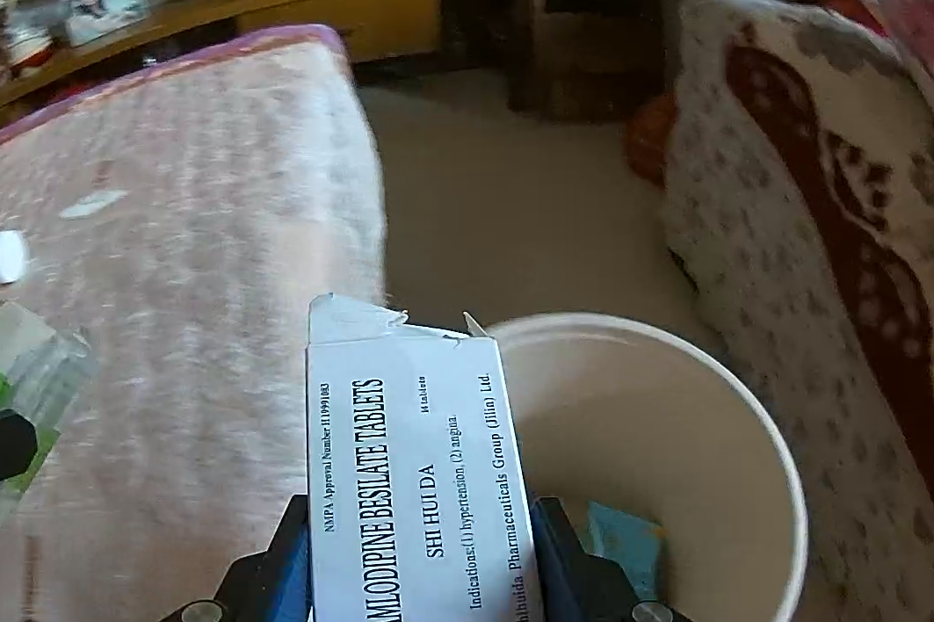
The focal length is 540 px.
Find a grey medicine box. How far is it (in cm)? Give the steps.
Position in the image: (421, 541)
Endpoints: (311, 572), (534, 551)
Span in pixels = sqrt((534 - 311)^2 + (572 - 551)^2) = 224 px
Actual span: about 4.3 cm
Depth = focal length * actual span / span in pixels = 540 * 4.3 / 224 = 10.4 cm
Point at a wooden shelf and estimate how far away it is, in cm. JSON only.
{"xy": [252, 5], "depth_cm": 111.7}
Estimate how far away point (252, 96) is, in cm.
47.0
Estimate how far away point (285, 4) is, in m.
1.13
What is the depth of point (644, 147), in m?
1.05
